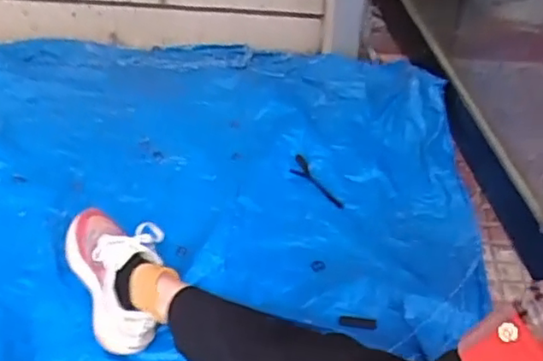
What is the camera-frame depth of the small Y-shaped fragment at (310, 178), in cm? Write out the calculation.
Edges: (294, 158), (344, 208)
Actual size parallel to the image plane ≈ 12.8 cm
Size in the image = √((344 - 294)² + (208 - 158)²) = 71 px
Focal length ≈ 610 px
Depth = focal length × actual size / size in the image = 610 × 12.8 / 71 = 110.0 cm
